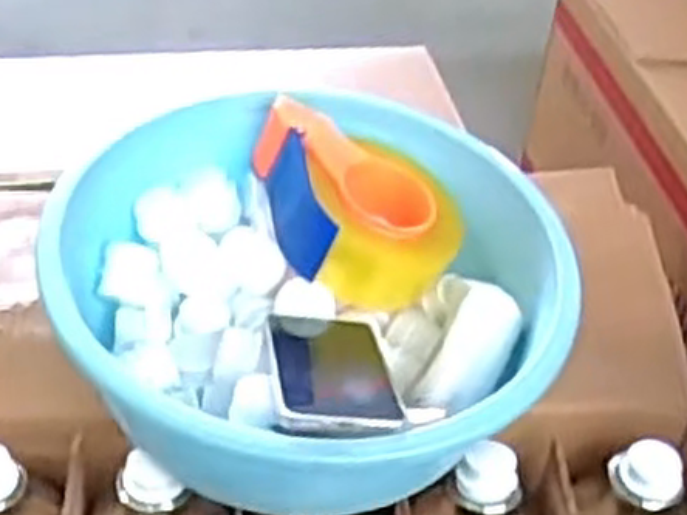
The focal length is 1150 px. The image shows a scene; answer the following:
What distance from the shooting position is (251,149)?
882 millimetres

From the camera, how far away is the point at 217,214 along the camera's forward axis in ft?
2.834

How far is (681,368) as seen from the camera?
88.2 centimetres

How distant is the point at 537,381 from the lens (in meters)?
0.697

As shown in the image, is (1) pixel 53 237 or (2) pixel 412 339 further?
(2) pixel 412 339

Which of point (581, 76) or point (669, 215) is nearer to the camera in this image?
point (669, 215)

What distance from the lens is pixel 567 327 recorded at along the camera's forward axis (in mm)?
751

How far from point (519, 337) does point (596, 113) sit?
49.0 centimetres

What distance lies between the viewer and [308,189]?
80.3cm

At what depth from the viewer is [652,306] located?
911 millimetres

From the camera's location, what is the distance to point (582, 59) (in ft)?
3.975

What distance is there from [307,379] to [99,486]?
0.167 meters

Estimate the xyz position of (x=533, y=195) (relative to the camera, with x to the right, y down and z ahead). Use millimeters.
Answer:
(132, -43, 809)

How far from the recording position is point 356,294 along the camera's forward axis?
0.827 m

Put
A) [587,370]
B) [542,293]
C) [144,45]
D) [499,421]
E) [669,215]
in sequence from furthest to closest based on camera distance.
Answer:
1. [144,45]
2. [669,215]
3. [587,370]
4. [542,293]
5. [499,421]

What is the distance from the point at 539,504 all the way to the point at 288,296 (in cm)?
25.3

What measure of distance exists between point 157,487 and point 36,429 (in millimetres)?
101

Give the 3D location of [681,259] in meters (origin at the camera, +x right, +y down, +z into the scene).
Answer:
(0.303, 0.002, 1.046)

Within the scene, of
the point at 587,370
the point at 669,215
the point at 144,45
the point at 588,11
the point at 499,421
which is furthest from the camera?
the point at 144,45

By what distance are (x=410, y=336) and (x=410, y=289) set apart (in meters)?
0.037

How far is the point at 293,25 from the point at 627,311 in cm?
104.0

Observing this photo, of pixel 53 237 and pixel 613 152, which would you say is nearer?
pixel 53 237

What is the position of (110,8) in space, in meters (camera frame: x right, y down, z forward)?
(-0.348, -0.372, 1.709)
